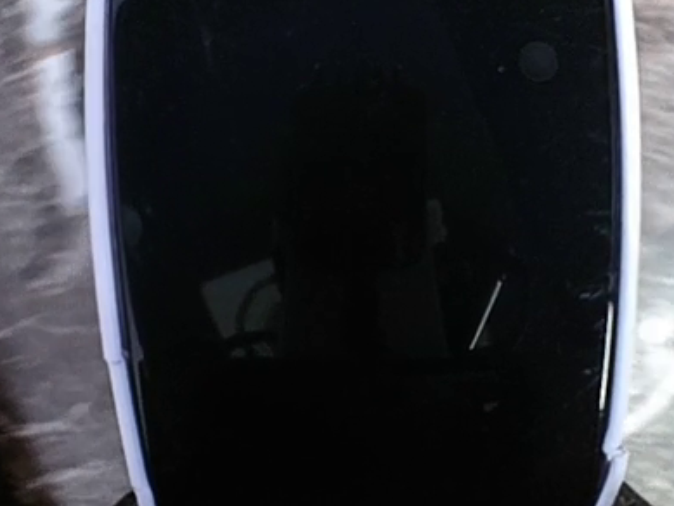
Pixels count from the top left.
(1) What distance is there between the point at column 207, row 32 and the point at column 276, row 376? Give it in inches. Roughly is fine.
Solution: around 2 inches
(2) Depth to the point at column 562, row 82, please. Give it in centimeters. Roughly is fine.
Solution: around 7 centimeters
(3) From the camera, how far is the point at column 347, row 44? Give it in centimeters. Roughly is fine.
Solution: around 7 centimeters
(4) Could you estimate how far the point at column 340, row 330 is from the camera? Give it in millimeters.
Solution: around 81 millimeters
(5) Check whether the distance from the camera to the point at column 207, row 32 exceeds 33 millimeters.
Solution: yes
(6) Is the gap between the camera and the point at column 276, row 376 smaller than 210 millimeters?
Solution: yes
